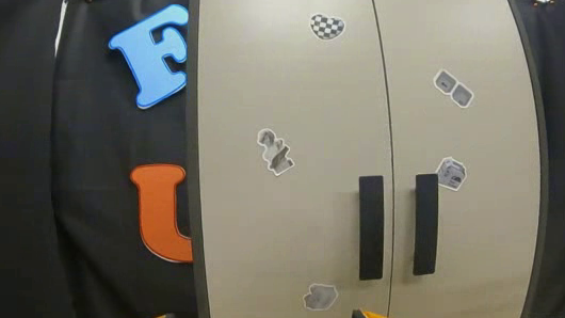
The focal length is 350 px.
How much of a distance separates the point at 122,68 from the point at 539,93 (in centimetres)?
101.9

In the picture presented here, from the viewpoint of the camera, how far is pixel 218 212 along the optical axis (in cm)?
42.6

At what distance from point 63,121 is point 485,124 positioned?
1.00 metres

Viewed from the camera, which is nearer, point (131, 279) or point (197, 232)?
point (197, 232)

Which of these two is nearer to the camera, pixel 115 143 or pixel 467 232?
pixel 467 232

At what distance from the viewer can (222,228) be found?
0.42 metres

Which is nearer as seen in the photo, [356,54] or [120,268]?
[356,54]

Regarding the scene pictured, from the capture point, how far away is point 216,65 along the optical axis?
0.43 m

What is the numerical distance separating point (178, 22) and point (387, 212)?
0.85 meters

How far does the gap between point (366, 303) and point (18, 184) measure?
2.690 ft

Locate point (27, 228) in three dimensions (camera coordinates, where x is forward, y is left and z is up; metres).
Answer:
(0.664, 0.640, -0.192)

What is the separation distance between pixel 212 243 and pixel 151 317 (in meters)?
0.65

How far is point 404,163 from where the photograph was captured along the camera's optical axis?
16.38 inches

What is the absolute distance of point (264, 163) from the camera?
42.5 cm

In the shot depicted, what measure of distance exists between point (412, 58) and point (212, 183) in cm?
32.4

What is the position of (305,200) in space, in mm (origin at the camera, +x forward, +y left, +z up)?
(422, -29, -58)

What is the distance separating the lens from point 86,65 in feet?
2.82

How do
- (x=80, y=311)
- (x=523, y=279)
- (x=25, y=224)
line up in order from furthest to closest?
(x=80, y=311), (x=25, y=224), (x=523, y=279)

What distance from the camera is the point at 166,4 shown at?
90.1 centimetres

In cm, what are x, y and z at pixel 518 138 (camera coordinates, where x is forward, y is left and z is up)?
(38.8, -32.5, 3.6)

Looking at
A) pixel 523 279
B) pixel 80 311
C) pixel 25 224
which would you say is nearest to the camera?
pixel 523 279

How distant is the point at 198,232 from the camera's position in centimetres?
42.7

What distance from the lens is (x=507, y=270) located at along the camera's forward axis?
1.263 ft
